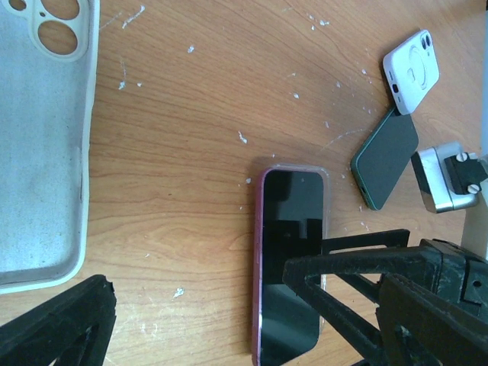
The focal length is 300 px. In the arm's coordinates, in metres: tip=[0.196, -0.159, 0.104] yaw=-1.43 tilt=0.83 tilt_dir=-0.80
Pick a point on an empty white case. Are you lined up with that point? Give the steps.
Empty white case: at (41, 152)
Where the gripper would land if lowered vertically: (133, 249)
Gap right in the picture: about -0.044 m
Gap up in the picture: about 0.051 m
Picture right, in the arm's axes = (cos(yaw), sin(yaw)) = (cos(-1.43), sin(-1.43)) = (0.140, -0.990)
Picture up, in the arm's axes = (-sin(yaw), cos(yaw)) = (0.990, 0.140)
Move = gap right * picture right + gap up * picture up = -0.044 * (0.140, -0.990) + 0.051 * (0.990, 0.140) = (0.044, 0.051) m
New position = tip + move = (0.196, -0.159) + (0.044, 0.051) = (0.240, -0.108) m
Distance to move = sqrt(0.044^2 + 0.051^2) = 0.067 m
Lined up (within 0.02 m)? 0.067 >= 0.02, so no
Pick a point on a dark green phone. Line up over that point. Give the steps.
Dark green phone: at (385, 155)
Where the gripper would land if lowered vertically: (133, 249)
Gap right in the picture: about 0.285 m
Gap up in the picture: about 0.071 m
Picture right, in the arm's axes = (cos(yaw), sin(yaw)) = (cos(-1.43), sin(-1.43)) = (0.140, -0.990)
Picture up, in the arm's axes = (-sin(yaw), cos(yaw)) = (0.990, 0.140)
Move = gap right * picture right + gap up * picture up = 0.285 * (0.140, -0.990) + 0.071 * (0.990, 0.140) = (0.110, -0.272) m
New position = tip + move = (0.196, -0.159) + (0.110, -0.272) = (0.306, -0.431) m
Distance to move = sqrt(0.110^2 + (-0.272)^2) = 0.293 m
Lined up before moving (within 0.02 m)? 0.293 >= 0.02, so no
